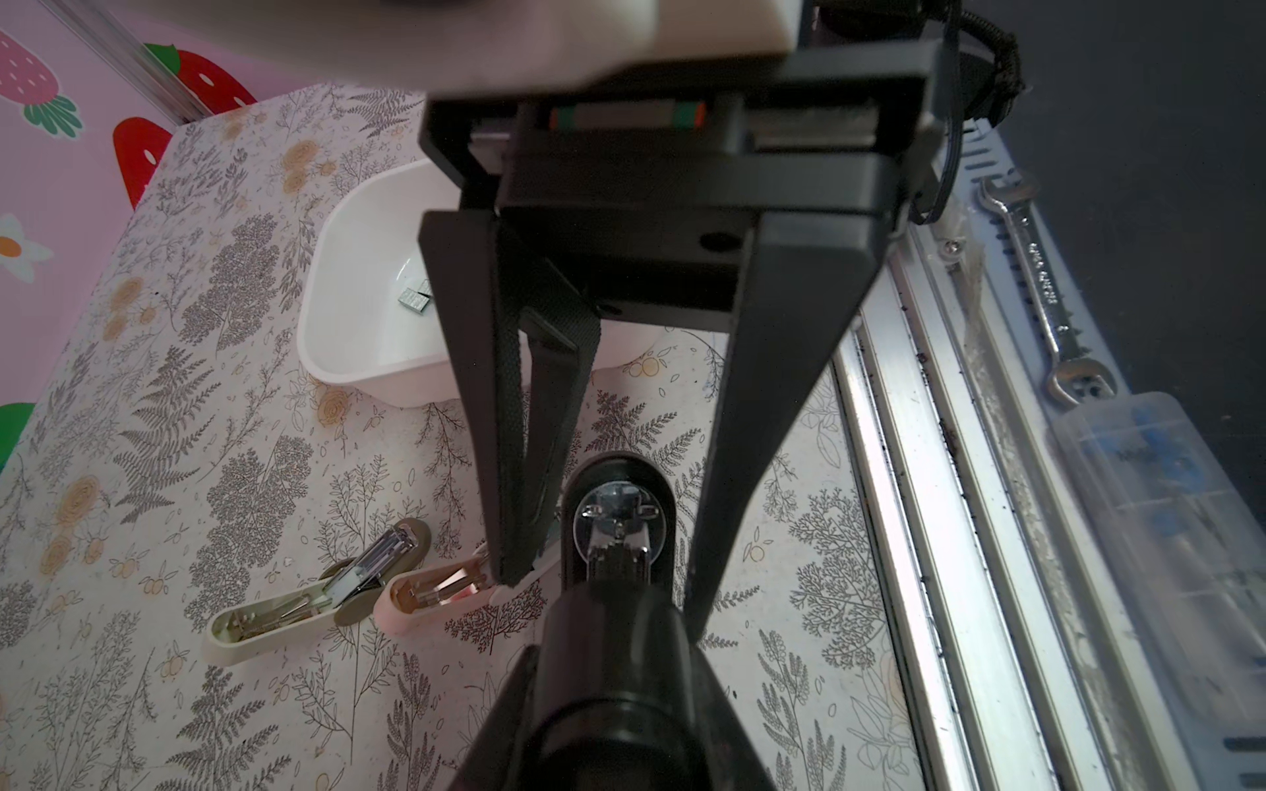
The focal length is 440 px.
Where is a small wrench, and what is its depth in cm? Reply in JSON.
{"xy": [1079, 380], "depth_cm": 22.7}
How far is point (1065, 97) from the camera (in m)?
0.294
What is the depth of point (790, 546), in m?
0.237
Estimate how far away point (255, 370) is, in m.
0.375
